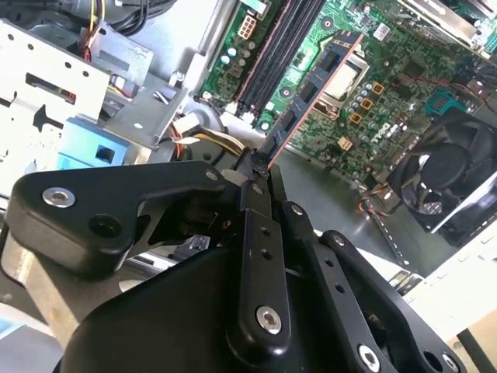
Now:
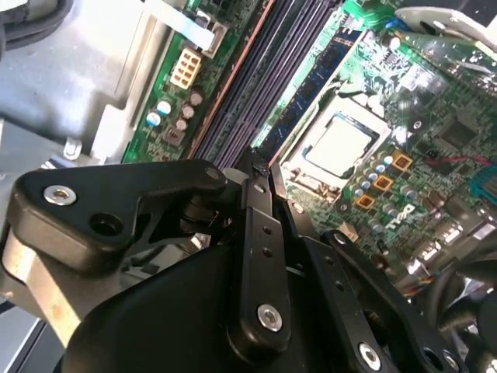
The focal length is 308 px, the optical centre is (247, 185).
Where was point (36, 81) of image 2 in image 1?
[152, 40]
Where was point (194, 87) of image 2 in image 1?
[250, 39]
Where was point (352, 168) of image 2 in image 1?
[346, 93]
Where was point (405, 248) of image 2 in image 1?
[386, 158]
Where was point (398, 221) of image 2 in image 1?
[380, 136]
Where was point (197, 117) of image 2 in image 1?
[251, 57]
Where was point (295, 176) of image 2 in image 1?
hidden
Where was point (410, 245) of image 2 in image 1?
[389, 156]
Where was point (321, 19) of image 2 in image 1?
out of view
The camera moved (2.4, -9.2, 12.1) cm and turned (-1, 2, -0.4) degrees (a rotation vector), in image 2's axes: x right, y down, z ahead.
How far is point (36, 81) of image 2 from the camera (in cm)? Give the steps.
In image 1: (152, 40)
Lens distortion: small
Without the rotation = (152, 40) rotated by (1, -2, 0.4) degrees = (140, 31)
Parallax in x = 140 - 36 = 104 px
Pixels from centre = 140 - 247 = -107 px
Depth = (focal length × move right - pixels from centre × move ahead) / parallax = (308 × 2.4 - (-107) × 12.1) / 104 = (739.2 - (-1294.7)) / 104 = 2033.9 / 104 = 19.6 cm
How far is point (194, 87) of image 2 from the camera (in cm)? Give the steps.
In image 1: (250, 39)
Lens distortion: small
Without the rotation = (250, 39) rotated by (1, -2, 0.4) degrees = (240, 32)
Parallax in y = 32 - 87 = -55 px
Pixels from centre = 32 - 185 = -153 px
Depth = (focal length × move down - pixels from centre × move ahead) / parallax = (308 × (-9.2) - (-153) × 12.1) / (-55) = (-2833.6 - (-1851.3)) / (-55) = -982.3 / (-55) = 17.9 cm
